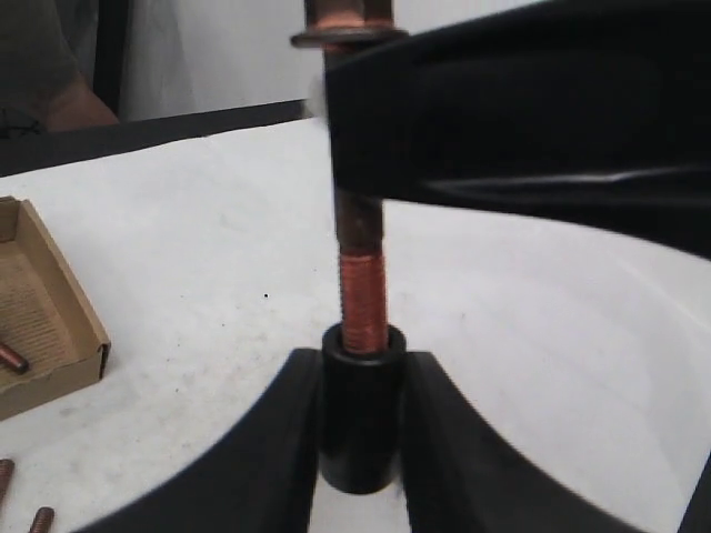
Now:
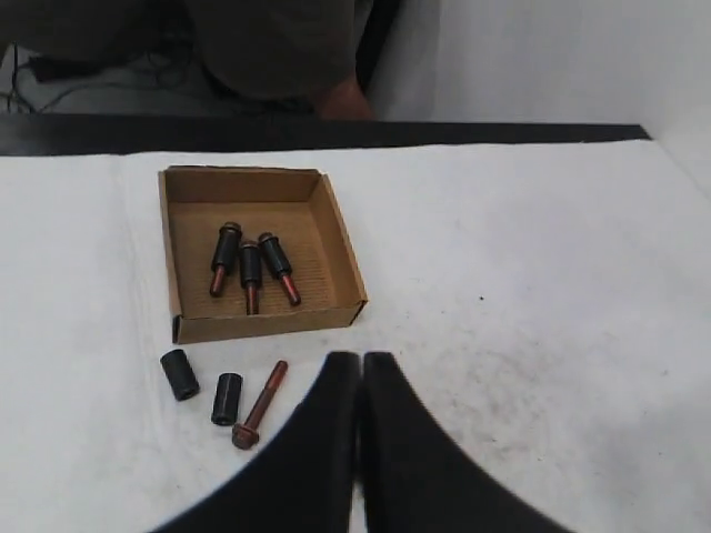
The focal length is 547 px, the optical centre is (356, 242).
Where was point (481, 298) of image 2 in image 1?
[265, 295]
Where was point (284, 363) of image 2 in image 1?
[8, 462]
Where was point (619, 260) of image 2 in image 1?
[397, 218]
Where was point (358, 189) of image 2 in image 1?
[88, 209]
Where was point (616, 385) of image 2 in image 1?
[419, 343]
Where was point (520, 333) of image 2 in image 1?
[315, 321]
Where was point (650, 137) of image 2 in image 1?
hidden
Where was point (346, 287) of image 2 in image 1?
[83, 333]
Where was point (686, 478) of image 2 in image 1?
[502, 413]
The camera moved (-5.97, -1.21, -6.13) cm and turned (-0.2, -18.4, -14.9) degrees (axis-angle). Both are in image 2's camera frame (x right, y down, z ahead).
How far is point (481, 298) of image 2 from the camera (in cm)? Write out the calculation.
In image 1: (265, 295)
Lens distortion: small
Without the rotation = (265, 295) rotated by (0.2, 18.4, 14.9) degrees = (430, 291)
Parallax in x = 430 - 481 = -51 px
Pixels from centre = 430 - 356 = 74 px
Depth = (focal length * move right - pixels from centre * move ahead) / parallax = (547 * (-5.97) - 74 * (-6.13)) / (-51) = (-3265.59 - (-453.62)) / (-51) = -2811.97 / (-51) = 55.1 cm
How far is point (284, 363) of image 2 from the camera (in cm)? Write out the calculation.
In image 1: (8, 462)
Lens distortion: small
Without the rotation = (8, 462) rotated by (0.2, 18.4, 14.9) degrees = (182, 367)
Parallax in x = 182 - 284 = -102 px
Pixels from centre = 182 - 356 = -174 px
Depth = (focal length * move right - pixels from centre * move ahead) / parallax = (547 * (-5.97) - (-174) * (-6.13)) / (-102) = (-3265.59 - 1066.62) / (-102) = -4332.21 / (-102) = 42.5 cm
